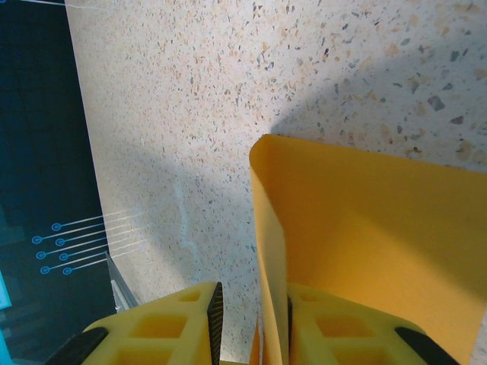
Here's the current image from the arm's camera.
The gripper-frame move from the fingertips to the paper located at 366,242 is 45 millimetres right, 2 millimetres up and 24 millimetres forward.
